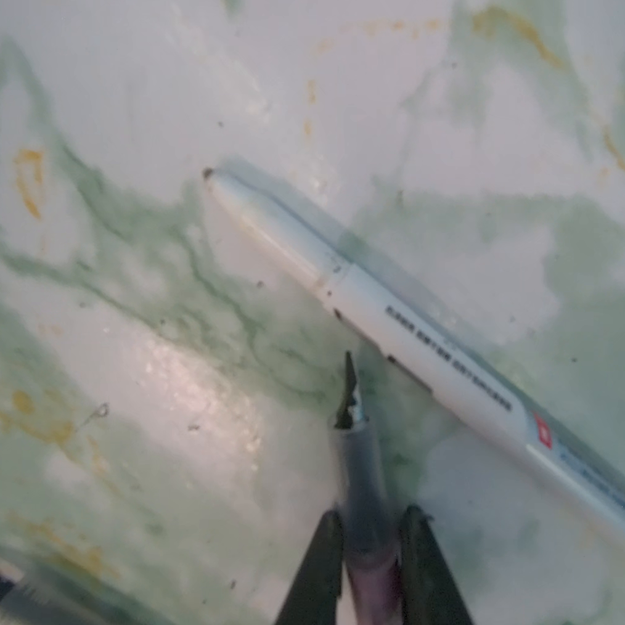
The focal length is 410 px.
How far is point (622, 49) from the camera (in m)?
0.076
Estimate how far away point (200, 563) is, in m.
0.099
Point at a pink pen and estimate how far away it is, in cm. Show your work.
Position in the image: (363, 503)
Opposite edges: (341, 518), (394, 512)
Apparent span = √((394 - 341)² + (518 - 512)²) = 53 px
Physical span ≈ 1.2 cm
Distance from the camera = focal length × physical span / apparent span = 410 × 1.2 / 53 = 9.3 cm
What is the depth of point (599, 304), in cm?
8.6
